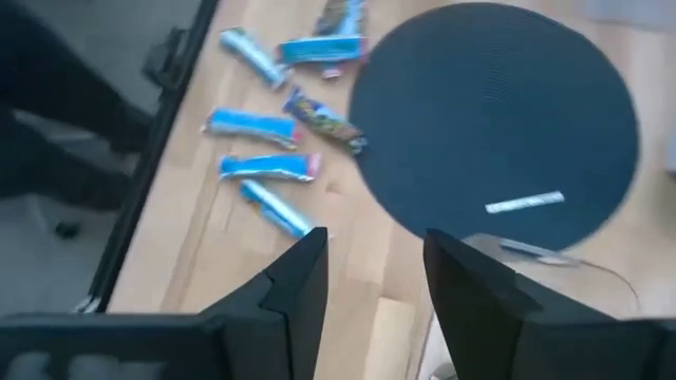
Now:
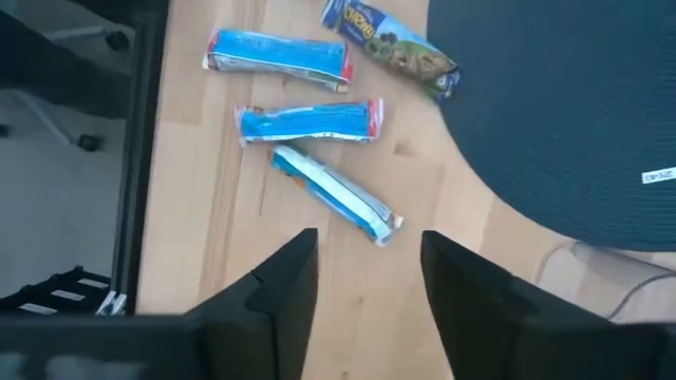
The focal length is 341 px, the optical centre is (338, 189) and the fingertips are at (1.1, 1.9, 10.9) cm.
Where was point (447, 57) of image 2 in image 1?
[357, 128]
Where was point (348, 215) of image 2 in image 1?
[291, 230]
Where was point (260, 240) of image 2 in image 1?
[222, 251]
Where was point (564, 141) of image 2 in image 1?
[436, 184]
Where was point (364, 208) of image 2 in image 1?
[304, 226]
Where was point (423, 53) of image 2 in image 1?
[342, 125]
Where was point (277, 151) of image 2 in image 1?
[244, 182]
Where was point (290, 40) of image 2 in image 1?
[261, 116]
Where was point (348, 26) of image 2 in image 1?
[298, 110]
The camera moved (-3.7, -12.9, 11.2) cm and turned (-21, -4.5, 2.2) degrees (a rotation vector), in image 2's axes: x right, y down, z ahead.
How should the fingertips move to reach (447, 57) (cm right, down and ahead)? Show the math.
Same point in image 1: (357, 128)
Lens distortion: small
Without the rotation = (357, 128) rotated by (21, 4.5, -2.2) degrees = (384, -20)
Disparity in y = -20 − 57 = -77 px
Pixels from centre = -20 − 189 = -209 px
Depth = (focal length × move down − pixels from centre × move ahead) / disparity = (341 × (-12.9) − (-209) × 11.2) / (-77) = (-4398.9 − (-2340.8)) / (-77) = -2058.1 / (-77) = 26.7 cm
Right of the camera = (x − centre x) × depth / focal length = (447 − 338) × 26.7 / 341 = 8.5 cm
Down from the camera = (y − centre y) × depth / focal length = (57 − 189) × 26.7 / 341 = -10.3 cm
Offset = (right, down, depth) − fingertips = (8.5, -10.3, 26.7) − (1.1, 1.9, 10.9) = (7.4, -12.2, 15.8) cm
Is that point where the fingertips would close? no
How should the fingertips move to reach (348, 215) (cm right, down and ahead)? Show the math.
Same point in image 1: (291, 230)
Lens distortion: small
Without the rotation = (291, 230) rotated by (21, 4.5, -2.2) degrees = (317, 105)
Disparity in y = 105 − 215 = -110 px
Pixels from centre = 105 − 189 = -84 px
Depth = (focal length × move down − pixels from centre × move ahead) / disparity = (341 × (-12.9) − (-84) × 11.2) / (-110) = (-4398.9 − (-940.8)) / (-110) = -3458.1 / (-110) = 31.4 cm
Right of the camera = (x − centre x) × depth / focal length = (348 − 338) × 31.4 / 341 = 0.9 cm
Down from the camera = (y − centre y) × depth / focal length = (215 − 189) × 31.4 / 341 = 2.4 cm
Offset = (right, down, depth) − fingertips = (0.9, 2.4, 31.4) − (1.1, 1.9, 10.9) = (-0.2, 0.5, 20.5) cm
Is that point where the fingertips would close? no
